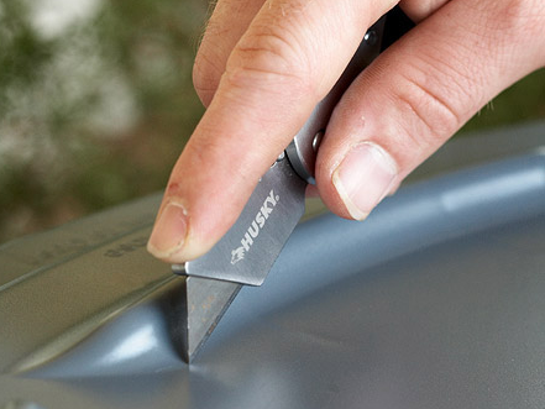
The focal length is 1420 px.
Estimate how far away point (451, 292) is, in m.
0.375
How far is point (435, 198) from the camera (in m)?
0.428
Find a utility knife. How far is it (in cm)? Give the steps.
Pixel: (271, 205)
Edge pixels: (187, 354), (397, 8)
Span in pixels = √((397 − 187)² + (354 − 8)²) = 405 px
Physical span ≈ 10.0 cm
Depth = focal length × physical span ÷ span in pixels = 1420 × 10.0 ÷ 405 = 35.1 cm
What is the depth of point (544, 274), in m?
0.381
